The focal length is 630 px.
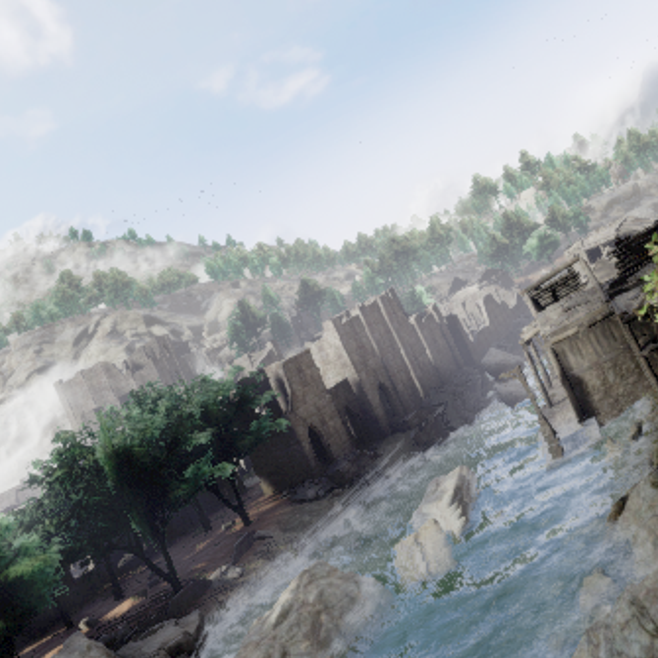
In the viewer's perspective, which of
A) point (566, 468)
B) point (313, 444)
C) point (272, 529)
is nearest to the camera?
point (566, 468)

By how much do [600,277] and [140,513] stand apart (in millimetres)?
40990

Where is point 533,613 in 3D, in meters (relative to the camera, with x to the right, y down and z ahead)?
(7.78, 10.45, 24.47)

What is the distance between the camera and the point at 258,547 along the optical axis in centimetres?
4695

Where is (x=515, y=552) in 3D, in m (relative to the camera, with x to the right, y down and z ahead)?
(8.82, 10.21, 30.07)

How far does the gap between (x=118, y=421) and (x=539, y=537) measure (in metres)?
25.6

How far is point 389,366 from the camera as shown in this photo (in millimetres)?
68289

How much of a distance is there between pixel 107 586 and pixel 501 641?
3930 cm

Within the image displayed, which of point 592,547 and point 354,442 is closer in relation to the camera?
point 592,547

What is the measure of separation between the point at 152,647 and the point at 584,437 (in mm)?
25691

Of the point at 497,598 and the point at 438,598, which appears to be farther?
the point at 438,598

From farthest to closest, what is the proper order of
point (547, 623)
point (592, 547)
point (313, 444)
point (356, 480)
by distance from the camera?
point (313, 444), point (356, 480), point (592, 547), point (547, 623)

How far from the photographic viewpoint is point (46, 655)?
146ft

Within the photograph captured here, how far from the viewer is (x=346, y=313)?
81.0 meters

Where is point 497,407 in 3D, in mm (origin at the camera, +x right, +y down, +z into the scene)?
(16405, 7430, 60180)

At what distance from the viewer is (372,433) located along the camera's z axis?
212ft

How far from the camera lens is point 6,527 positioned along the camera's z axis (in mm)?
36274

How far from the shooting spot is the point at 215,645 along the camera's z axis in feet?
120

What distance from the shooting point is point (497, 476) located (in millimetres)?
41845

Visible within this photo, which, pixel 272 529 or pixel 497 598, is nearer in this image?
pixel 497 598

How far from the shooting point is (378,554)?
39.7 m

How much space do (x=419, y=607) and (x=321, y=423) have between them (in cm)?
2814

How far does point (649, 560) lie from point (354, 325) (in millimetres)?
46628
